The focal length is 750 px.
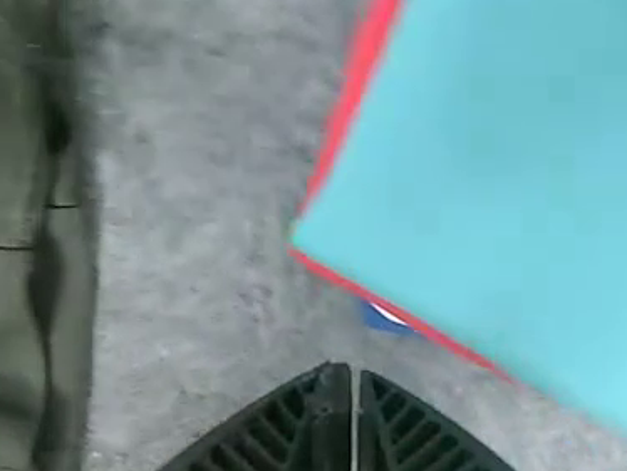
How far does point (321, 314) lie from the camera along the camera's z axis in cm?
25.3

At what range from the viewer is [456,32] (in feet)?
0.551

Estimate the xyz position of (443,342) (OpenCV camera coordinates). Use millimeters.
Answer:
(35, 29, 198)

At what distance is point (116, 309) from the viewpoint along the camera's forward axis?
0.836ft

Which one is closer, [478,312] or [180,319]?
[478,312]

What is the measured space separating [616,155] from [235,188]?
12.2 cm

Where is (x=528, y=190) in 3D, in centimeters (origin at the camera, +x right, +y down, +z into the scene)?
(4.9, -1.1, 17.0)

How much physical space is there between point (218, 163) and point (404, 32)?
9.0cm

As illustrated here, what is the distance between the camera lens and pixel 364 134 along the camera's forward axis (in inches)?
7.01

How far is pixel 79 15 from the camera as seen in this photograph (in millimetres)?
235

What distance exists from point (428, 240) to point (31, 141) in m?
0.133

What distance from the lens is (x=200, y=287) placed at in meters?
0.252

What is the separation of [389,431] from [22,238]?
0.563 feet

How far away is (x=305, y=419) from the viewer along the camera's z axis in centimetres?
11.9

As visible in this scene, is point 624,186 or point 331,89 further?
point 331,89

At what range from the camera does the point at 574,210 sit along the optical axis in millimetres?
168

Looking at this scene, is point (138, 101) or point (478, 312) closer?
point (478, 312)

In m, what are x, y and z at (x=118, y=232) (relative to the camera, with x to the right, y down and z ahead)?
(-0.061, -0.001, 0.249)

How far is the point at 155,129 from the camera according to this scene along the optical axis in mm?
241

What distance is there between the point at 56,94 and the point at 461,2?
0.132 meters

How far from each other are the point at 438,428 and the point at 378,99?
8.6cm
